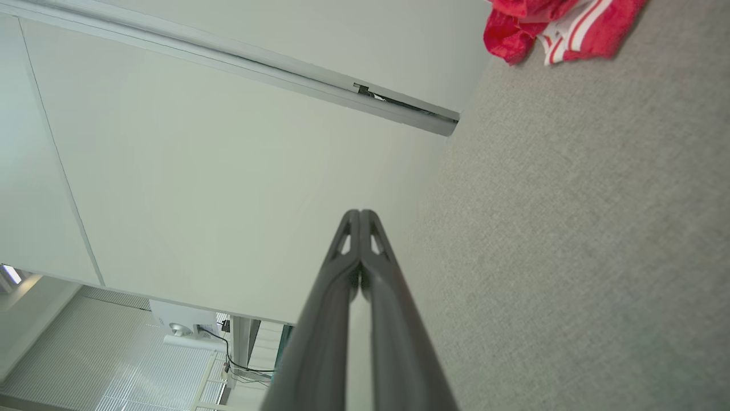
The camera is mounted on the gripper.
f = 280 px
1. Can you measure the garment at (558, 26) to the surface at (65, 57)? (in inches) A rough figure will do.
37 inches
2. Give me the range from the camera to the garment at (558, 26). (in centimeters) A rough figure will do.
20 centimeters
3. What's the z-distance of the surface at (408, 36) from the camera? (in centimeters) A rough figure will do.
58 centimeters
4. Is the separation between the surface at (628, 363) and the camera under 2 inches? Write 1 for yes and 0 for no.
0
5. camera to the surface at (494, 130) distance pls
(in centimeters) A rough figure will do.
28 centimeters
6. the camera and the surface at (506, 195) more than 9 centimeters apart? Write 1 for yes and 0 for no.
1
